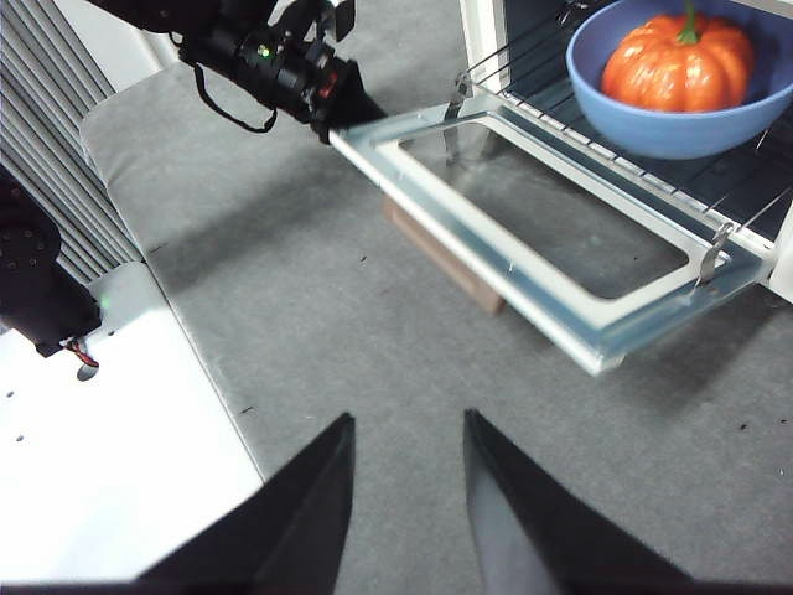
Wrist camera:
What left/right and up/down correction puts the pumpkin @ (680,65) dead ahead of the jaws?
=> right: 15.6 cm; up: 7.9 cm
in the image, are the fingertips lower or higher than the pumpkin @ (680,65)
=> lower
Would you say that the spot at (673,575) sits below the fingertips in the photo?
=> yes
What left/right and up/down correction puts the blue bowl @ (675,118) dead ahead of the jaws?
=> right: 13.9 cm; up: 5.3 cm
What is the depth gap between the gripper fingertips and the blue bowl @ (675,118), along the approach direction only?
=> 20.1 cm
